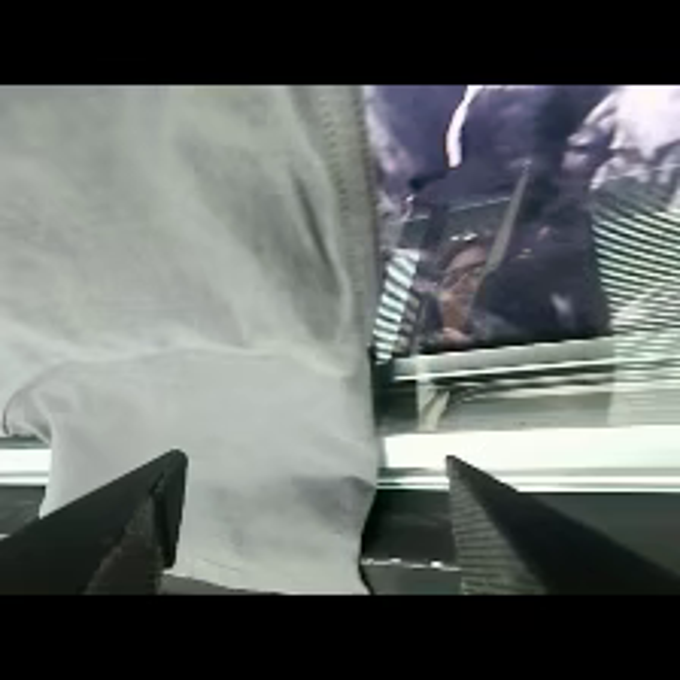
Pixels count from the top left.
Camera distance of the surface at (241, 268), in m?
0.255 m

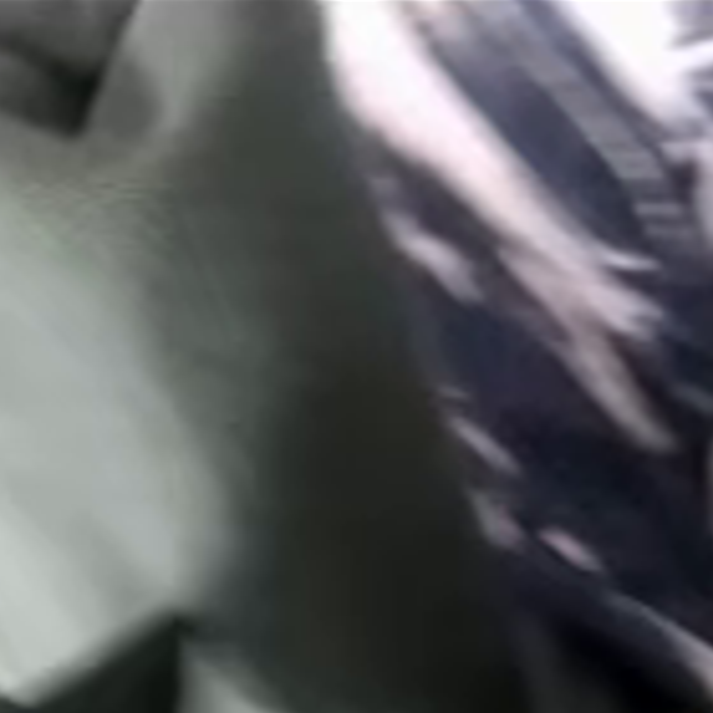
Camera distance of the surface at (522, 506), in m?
0.197 m

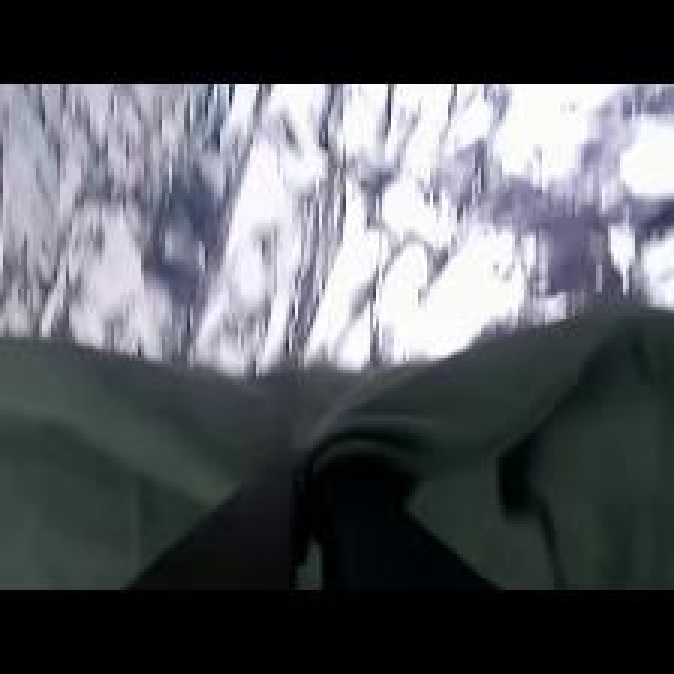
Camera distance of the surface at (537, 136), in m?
0.237 m

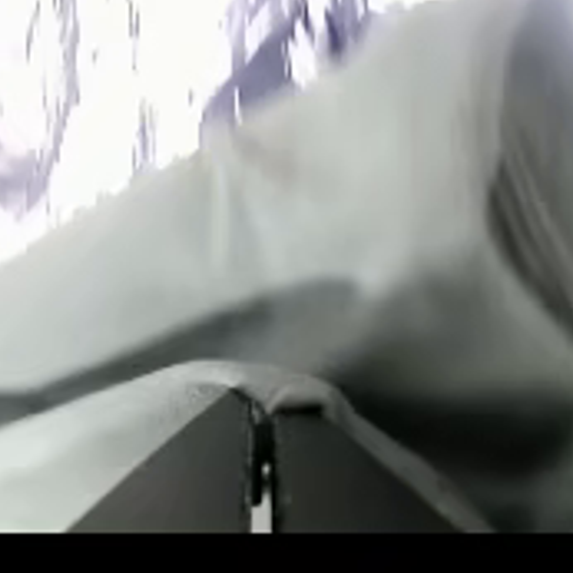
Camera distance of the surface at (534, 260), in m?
0.200 m

